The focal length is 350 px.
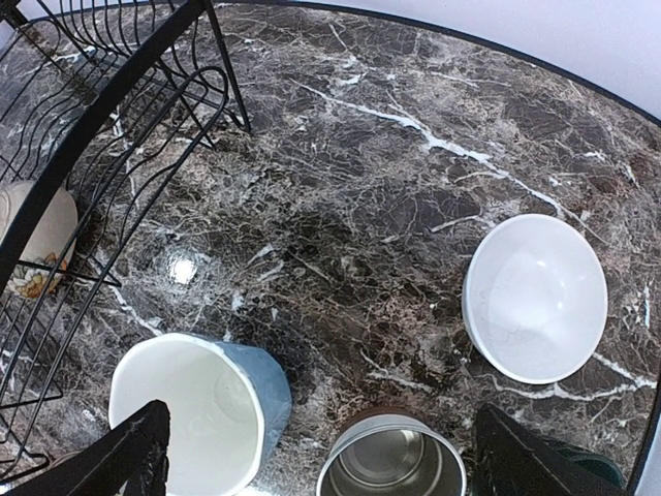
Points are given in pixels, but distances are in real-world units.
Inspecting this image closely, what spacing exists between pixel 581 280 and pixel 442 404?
0.441 feet

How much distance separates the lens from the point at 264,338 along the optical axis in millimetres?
256

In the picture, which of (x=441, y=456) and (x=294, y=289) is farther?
(x=294, y=289)

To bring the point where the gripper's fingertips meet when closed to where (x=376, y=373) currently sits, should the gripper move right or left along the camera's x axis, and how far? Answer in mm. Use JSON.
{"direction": "right", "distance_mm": 39}

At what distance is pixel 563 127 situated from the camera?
278 millimetres

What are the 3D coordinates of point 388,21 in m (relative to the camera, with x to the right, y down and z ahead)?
(0.074, -0.247, 0.326)

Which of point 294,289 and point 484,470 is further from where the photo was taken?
point 294,289

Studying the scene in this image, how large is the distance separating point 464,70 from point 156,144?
1.022ft

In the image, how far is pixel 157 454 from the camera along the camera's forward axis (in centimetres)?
8.3

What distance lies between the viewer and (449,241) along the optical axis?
0.262 meters

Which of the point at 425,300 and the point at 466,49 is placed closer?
the point at 425,300

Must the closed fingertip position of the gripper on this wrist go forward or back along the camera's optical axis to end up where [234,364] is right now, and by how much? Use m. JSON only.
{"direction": "forward", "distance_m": 0.051}

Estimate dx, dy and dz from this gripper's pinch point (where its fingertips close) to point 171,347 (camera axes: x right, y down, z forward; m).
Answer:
(-0.072, -0.004, 0.063)

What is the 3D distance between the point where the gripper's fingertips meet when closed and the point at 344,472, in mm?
171

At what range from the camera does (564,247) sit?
20.6 cm

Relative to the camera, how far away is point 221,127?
30.6cm

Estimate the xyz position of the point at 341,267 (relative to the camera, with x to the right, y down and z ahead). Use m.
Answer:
(0.015, 0.014, 0.264)

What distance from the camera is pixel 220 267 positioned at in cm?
27.3

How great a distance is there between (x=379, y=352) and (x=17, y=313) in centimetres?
37.0

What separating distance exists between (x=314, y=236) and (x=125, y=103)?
267mm

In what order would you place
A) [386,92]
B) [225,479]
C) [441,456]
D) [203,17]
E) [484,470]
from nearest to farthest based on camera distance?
[484,470] < [225,479] < [441,456] < [386,92] < [203,17]

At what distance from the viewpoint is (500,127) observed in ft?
0.927

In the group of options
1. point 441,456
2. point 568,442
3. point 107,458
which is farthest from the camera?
point 568,442

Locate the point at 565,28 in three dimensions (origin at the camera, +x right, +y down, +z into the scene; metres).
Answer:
(0.262, -0.236, 0.266)

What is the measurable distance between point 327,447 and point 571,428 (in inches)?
7.88

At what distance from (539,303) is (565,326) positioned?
28mm

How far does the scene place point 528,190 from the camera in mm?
266
